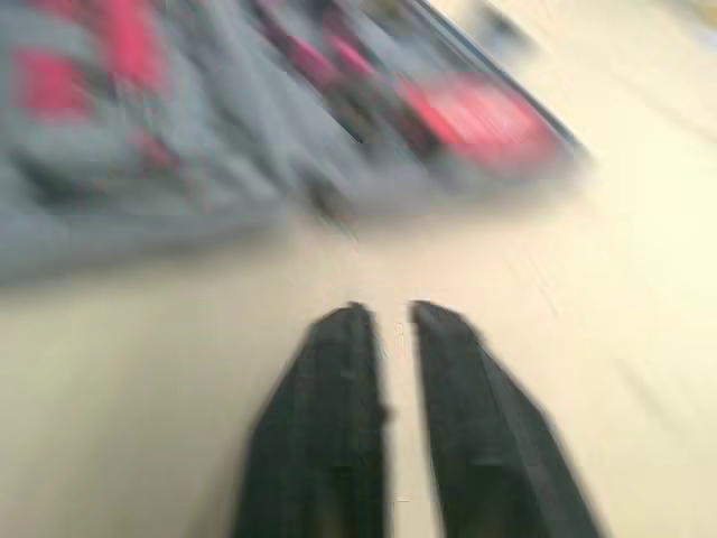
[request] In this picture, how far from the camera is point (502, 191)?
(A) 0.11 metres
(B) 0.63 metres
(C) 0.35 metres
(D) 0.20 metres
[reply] D
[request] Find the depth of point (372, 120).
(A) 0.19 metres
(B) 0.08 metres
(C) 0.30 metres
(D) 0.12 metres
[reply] A
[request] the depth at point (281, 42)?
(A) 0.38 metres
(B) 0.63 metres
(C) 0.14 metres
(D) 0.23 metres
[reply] D
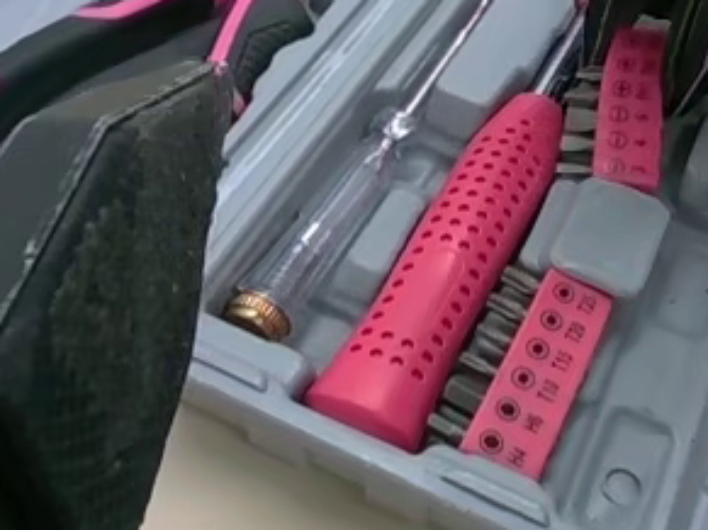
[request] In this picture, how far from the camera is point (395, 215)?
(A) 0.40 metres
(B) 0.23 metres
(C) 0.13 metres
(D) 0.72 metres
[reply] B
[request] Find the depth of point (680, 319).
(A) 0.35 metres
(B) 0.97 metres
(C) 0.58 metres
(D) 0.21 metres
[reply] D
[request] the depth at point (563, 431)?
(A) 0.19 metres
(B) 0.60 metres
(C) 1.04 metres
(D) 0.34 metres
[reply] A
